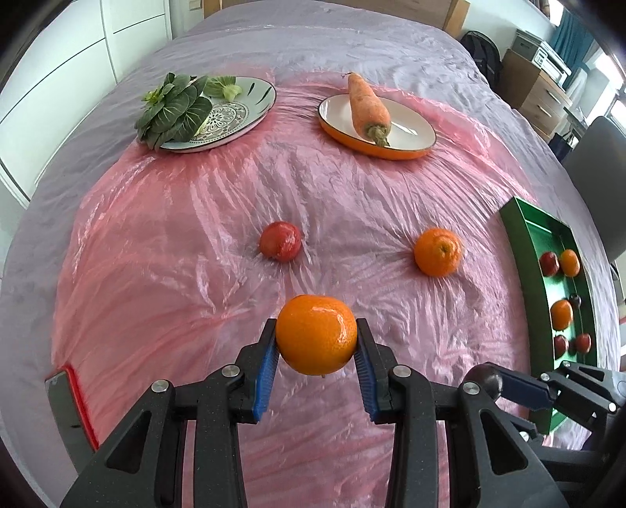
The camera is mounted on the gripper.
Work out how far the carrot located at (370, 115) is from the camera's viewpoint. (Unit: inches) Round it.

roughly 10 inches

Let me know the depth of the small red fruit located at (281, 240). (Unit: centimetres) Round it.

roughly 19 centimetres

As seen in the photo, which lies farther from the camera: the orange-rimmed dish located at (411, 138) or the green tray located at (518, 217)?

the orange-rimmed dish

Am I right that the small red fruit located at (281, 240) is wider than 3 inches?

no

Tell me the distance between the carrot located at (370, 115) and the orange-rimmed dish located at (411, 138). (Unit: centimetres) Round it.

roughly 9 centimetres

